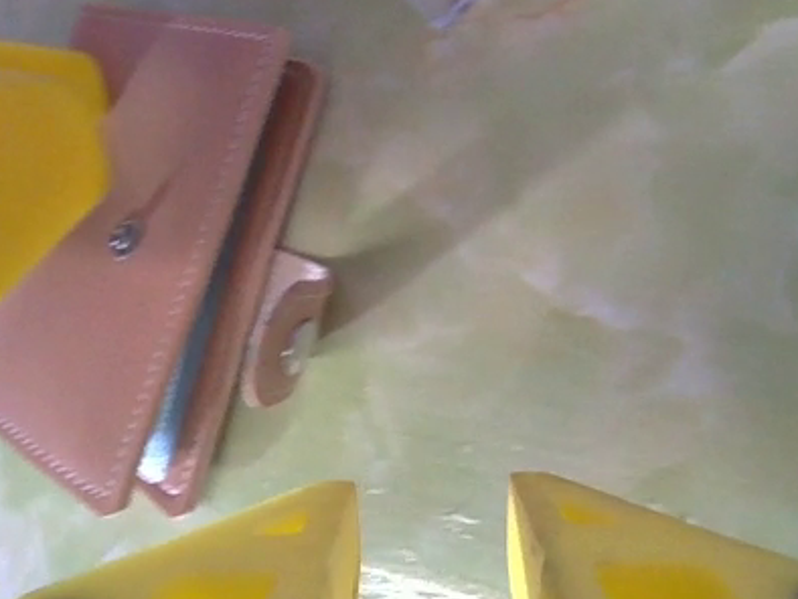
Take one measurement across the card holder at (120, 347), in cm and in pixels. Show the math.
Actual size: about 10.5 cm
Edge pixels: (100, 513), (242, 25)
Size in pixels = sqrt((242 - 100)^2 + (513 - 25)^2) = 508 px
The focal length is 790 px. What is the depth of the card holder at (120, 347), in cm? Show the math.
Depth = focal length * actual size / size in pixels = 790 * 10.5 / 508 = 16.3 cm
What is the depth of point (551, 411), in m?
0.140
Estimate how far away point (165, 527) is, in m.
0.182
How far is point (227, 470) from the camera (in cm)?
17.5
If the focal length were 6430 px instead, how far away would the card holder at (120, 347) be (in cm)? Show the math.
Depth = focal length * actual size / size in pixels = 6430 * 10.5 / 508 = 132.9 cm
